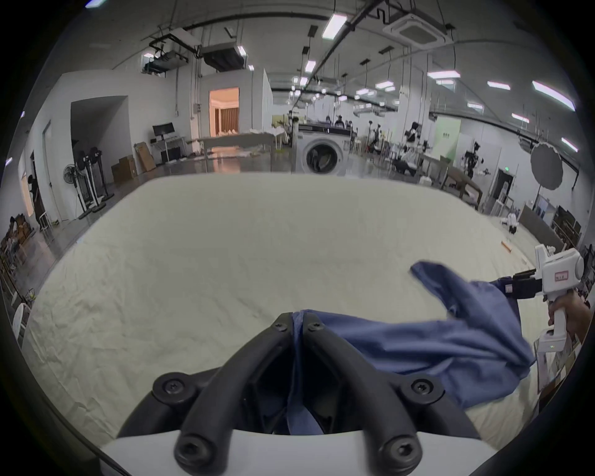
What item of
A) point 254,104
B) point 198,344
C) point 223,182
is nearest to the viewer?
point 198,344

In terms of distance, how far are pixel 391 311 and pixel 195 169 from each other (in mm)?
4386

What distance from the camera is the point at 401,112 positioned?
4.912m

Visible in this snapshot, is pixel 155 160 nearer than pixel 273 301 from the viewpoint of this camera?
No

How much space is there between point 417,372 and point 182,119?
7074 mm

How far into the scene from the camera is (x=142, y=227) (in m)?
0.359

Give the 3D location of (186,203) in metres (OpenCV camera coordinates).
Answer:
(-0.360, -0.114, 0.487)

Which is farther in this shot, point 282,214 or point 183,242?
point 282,214

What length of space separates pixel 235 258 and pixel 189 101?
6.803 meters

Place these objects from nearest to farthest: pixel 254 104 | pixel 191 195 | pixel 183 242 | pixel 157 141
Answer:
pixel 183 242, pixel 191 195, pixel 157 141, pixel 254 104

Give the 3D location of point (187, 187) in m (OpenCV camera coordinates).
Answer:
(-0.452, -0.208, 0.610)

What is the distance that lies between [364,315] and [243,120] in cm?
697.2

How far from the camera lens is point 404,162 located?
3.911m

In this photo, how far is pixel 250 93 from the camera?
467.5 cm

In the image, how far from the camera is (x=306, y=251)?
1.117 feet

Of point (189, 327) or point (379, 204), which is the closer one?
point (189, 327)

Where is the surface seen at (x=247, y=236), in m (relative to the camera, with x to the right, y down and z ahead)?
(-0.107, -0.003, 0.364)

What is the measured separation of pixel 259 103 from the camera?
4.969 meters

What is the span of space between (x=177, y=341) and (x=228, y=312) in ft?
0.282

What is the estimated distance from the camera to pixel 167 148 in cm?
391.2

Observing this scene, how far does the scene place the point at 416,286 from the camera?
0.274m

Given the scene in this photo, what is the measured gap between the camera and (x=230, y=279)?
0.877 ft

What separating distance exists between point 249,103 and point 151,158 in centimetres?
380.3
